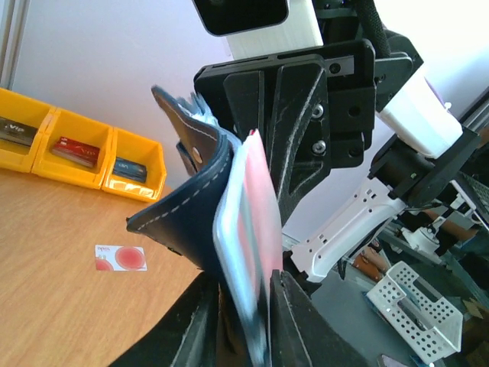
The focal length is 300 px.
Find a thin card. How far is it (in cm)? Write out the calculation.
Location: (111, 258)
Edges: (95, 257), (144, 257)
Apparent size = 144 − 95 = 49 px
Physical size ≈ 8.3 cm
Depth = focal length × physical size / apparent size = 300 × 8.3 / 49 = 50.8 cm
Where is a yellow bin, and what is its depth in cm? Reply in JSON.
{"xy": [131, 147], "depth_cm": 73.8}
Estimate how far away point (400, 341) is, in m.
0.731
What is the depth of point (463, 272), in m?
2.829
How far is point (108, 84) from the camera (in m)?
0.720
